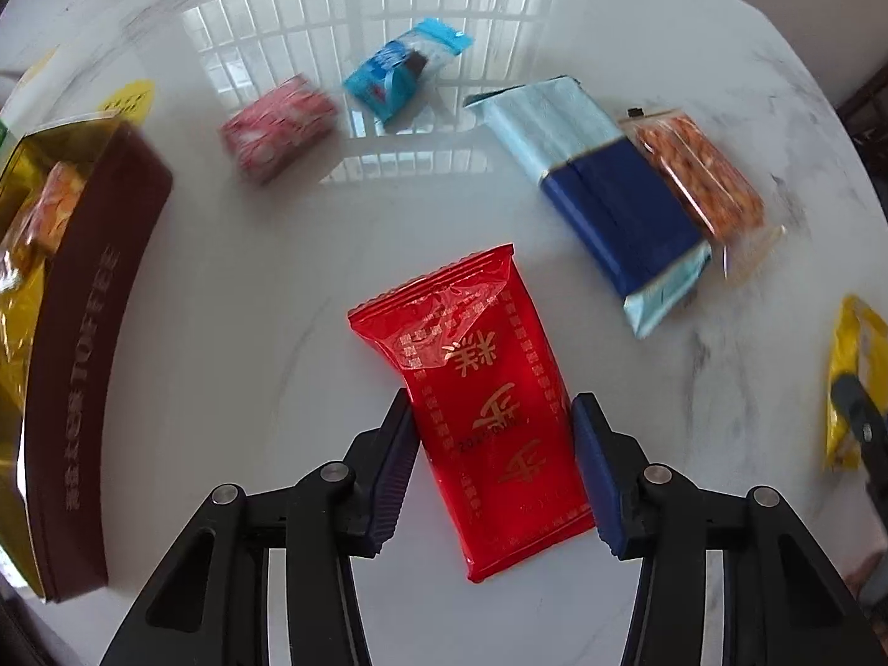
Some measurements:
Give me the direct distance from the red packet at [460, 331] to the blue-wrapped candy at [387, 79]. Give it in centimeters.
11.8
How wide should I open the fingers to get around the red packet at [460, 331], in centimeters?
4.3
